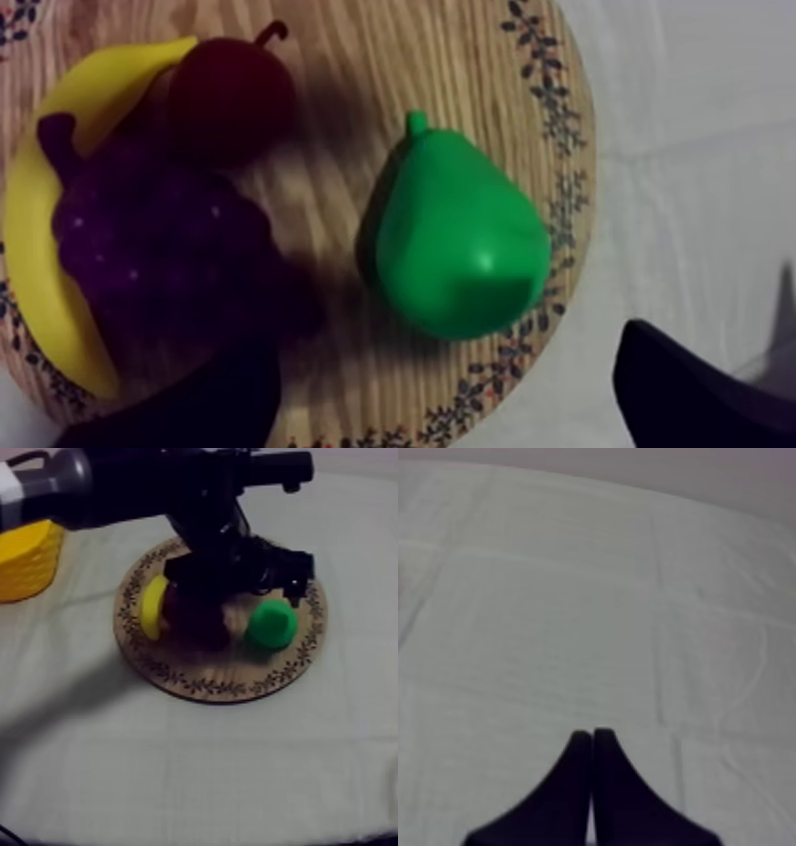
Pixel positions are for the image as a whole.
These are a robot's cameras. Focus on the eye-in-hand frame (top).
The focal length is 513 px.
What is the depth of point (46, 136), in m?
0.141
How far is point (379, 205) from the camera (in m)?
0.231
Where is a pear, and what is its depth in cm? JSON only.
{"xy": [462, 245], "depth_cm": 18.0}
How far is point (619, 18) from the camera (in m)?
0.274
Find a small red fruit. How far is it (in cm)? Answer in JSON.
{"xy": [231, 97], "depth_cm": 16.4}
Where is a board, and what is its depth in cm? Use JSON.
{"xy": [345, 61], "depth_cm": 22.1}
